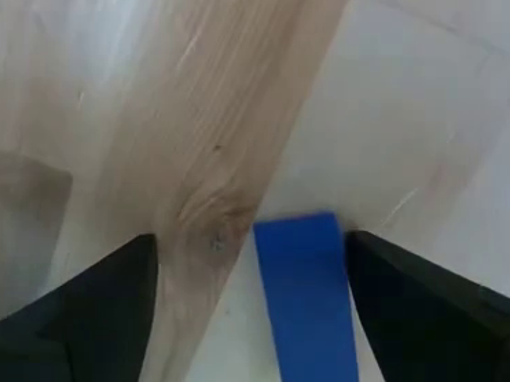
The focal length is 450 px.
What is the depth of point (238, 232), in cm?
10.7
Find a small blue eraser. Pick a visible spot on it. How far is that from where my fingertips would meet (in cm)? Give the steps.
Where the fingertips would meet: at (250, 252), depth ≈ 11.0 cm
Small blue eraser: at (301, 248), depth ≈ 10.2 cm
Ahead = object depth - fingertip depth = 10.2 - 11.0 = -0.8 cm
Right of the fingertips ≈ 1.1 cm
Down from the fingertips ≈ -0.2 cm
Total distance = √(ahead² + right² + down²) = √((-0.8)² + 1.1² + (-0.2)²) = 1.4 cm
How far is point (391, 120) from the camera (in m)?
0.098
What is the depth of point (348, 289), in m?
0.105
